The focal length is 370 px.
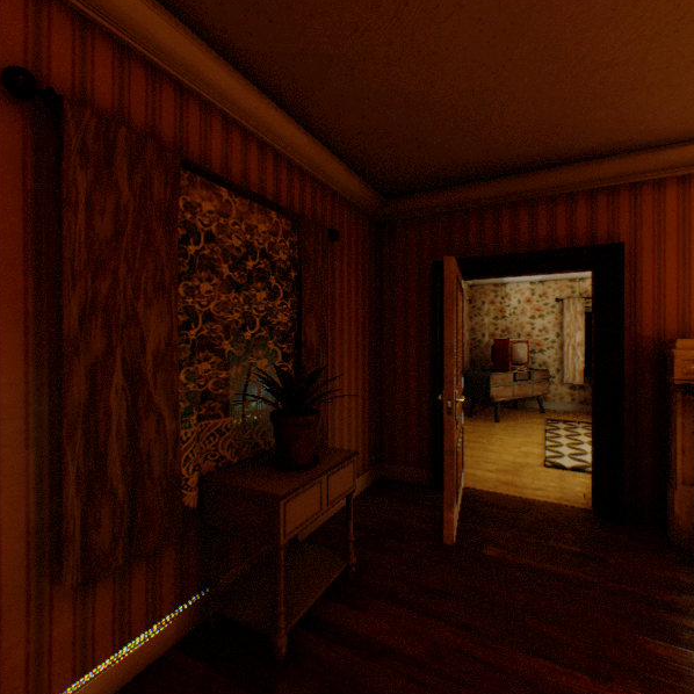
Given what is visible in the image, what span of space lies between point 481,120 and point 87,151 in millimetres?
2501

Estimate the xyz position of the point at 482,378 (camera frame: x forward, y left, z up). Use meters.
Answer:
(7.24, -2.65, -0.61)

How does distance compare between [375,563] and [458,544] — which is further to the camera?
[458,544]

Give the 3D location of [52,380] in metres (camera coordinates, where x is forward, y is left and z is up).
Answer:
(1.50, 1.17, -0.13)

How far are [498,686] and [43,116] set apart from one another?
3.12 metres

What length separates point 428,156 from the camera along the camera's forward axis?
10.5 feet

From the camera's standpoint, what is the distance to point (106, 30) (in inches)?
64.1

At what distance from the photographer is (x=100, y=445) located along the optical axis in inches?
61.2

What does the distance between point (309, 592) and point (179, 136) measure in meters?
2.61

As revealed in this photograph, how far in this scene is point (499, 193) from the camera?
3662 millimetres

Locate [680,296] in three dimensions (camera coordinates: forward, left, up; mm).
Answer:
(3064, -2786, 426)

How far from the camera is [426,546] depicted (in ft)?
9.54

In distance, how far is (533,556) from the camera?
2.76 m

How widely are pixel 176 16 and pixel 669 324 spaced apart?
13.3ft

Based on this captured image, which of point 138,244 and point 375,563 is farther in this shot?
point 375,563

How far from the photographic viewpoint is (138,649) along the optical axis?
1.82 m

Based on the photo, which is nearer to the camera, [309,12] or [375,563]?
[309,12]

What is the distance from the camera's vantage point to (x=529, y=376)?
25.6 ft

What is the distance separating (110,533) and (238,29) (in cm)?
248

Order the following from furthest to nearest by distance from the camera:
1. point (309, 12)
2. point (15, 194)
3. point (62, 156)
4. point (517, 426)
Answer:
point (517, 426) > point (309, 12) > point (62, 156) > point (15, 194)

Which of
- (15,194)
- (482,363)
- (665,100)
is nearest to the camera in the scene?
(15,194)

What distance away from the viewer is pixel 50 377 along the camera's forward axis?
1.49 m

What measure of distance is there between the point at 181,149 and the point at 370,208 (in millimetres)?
2361
